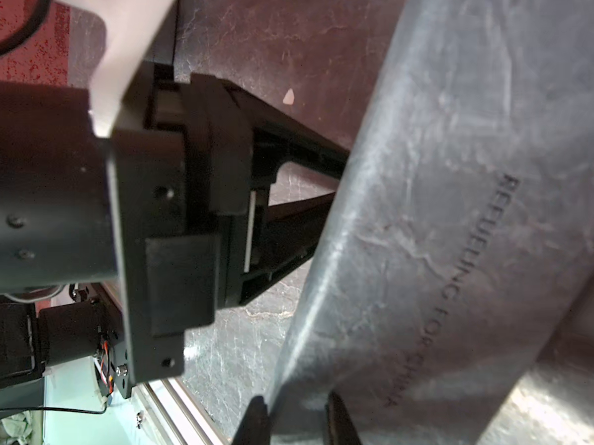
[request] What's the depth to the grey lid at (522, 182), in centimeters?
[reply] 7.3
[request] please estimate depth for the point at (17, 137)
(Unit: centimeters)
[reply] 8.3
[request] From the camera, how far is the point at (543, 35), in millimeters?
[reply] 65
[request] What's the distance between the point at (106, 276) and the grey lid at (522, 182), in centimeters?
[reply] 11.1
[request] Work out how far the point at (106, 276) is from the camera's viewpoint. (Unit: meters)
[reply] 0.099
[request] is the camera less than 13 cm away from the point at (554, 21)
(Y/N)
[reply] Y
